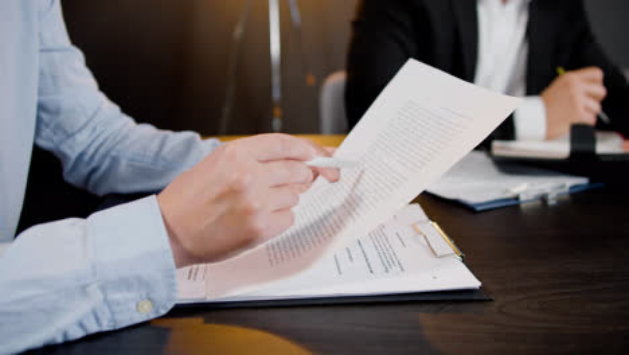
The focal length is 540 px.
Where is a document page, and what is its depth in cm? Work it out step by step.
Pixel: (379, 178)
Edge pixels: (207, 296), (476, 86)
Apparent size = √((476 - 207)² + (296 - 86)²) = 341 px
Physical size ≈ 29.1 cm
Distance from the camera = focal length × physical size / apparent size = 540 × 29.1 / 341 = 46.1 cm
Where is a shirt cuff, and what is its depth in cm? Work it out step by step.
Pixel: (133, 261)
Edge pixels: (127, 205), (141, 320)
Apparent size = √((141 - 127)² + (320 - 205)²) = 116 px
Physical size ≈ 9.1 cm
Distance from the camera = focal length × physical size / apparent size = 540 × 9.1 / 116 = 42.4 cm
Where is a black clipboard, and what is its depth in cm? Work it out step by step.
Pixel: (350, 300)
Edge pixels: (175, 305), (492, 297)
Apparent size = √((492 - 175)² + (305 - 297)²) = 317 px
Physical size ≈ 25.8 cm
Distance from the camera = focal length × physical size / apparent size = 540 × 25.8 / 317 = 43.9 cm
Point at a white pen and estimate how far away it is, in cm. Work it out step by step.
Pixel: (332, 163)
Edge pixels: (305, 162), (359, 164)
Apparent size = √((359 - 305)² + (164 - 162)²) = 54 px
Physical size ≈ 4.8 cm
Distance from the camera = focal length × physical size / apparent size = 540 × 4.8 / 54 = 48.0 cm
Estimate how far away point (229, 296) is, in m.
0.432
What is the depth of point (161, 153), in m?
0.695
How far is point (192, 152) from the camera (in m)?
0.687
